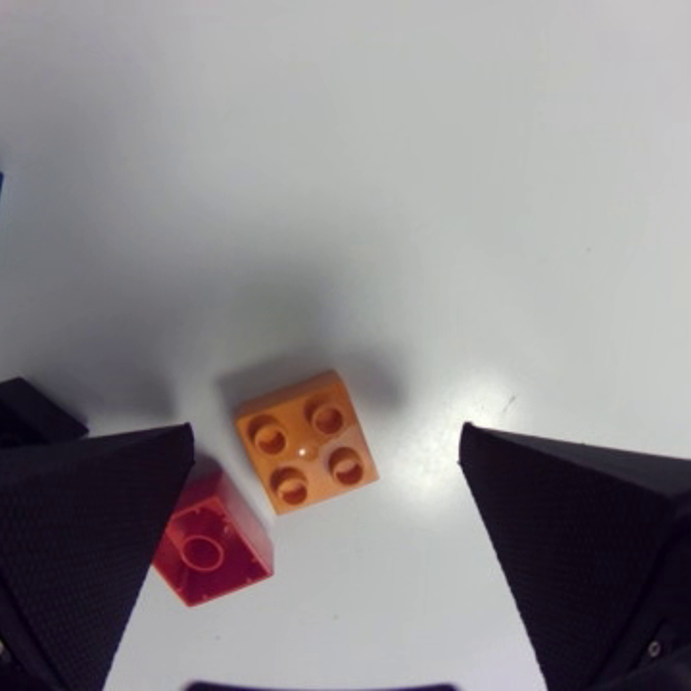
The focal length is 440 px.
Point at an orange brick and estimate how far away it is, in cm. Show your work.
Position in the image: (308, 440)
Edges: (252, 463), (360, 422)
Span in pixels = √((360 - 252)² + (463 - 422)²) = 116 px
Real span ≈ 3.2 cm
Depth = focal length · real span / span in pixels = 440 · 3.2 / 116 = 12.1 cm
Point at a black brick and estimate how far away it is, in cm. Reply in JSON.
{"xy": [23, 415], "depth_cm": 10.2}
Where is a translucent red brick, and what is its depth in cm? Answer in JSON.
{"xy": [212, 544], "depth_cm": 11.5}
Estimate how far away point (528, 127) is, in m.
0.138
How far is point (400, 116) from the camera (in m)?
0.132
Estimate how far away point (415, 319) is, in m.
0.136
